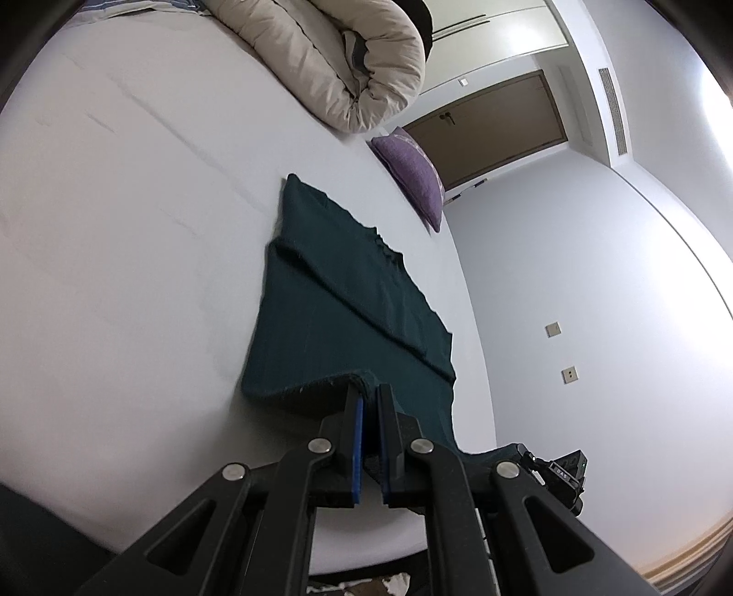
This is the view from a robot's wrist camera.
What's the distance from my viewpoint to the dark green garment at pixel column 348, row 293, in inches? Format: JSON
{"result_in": 15.4}
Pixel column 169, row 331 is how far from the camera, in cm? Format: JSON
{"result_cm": 17.6}
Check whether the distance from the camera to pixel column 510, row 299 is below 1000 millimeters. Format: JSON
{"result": false}
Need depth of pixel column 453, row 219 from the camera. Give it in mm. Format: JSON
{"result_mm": 2648}
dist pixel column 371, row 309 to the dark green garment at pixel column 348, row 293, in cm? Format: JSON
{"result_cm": 5.3}
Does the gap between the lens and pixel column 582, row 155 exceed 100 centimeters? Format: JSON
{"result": true}
